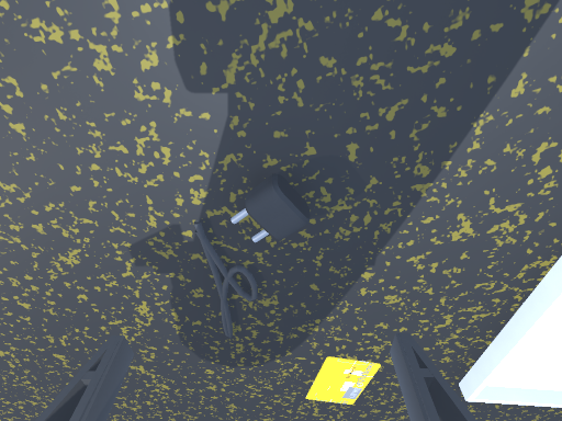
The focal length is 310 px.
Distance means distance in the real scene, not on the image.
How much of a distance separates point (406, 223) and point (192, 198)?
0.14 m

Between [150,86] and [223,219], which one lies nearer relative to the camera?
[150,86]

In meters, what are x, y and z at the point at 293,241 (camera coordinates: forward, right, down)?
(0.211, 0.009, 0.021)

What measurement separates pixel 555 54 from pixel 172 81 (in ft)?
0.60

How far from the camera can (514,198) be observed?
186mm

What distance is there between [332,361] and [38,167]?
279 millimetres

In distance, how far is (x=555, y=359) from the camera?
0.28 meters

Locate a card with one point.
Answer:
(341, 379)

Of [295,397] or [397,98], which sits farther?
[295,397]

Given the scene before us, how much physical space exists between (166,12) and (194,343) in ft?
0.85

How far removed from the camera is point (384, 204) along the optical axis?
0.628 feet

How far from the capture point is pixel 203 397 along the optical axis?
0.34 metres

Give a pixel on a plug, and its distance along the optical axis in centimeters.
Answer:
[274, 208], 16.8 centimeters

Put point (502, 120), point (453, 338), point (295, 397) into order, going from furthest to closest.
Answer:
point (295, 397) > point (453, 338) > point (502, 120)

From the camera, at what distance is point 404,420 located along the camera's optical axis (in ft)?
1.19

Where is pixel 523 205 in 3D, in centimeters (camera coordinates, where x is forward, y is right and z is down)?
(18.9, 14.9, -0.3)

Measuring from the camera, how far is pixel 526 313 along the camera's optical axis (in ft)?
0.77

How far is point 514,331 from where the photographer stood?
9.69 inches

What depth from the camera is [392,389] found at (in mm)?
321
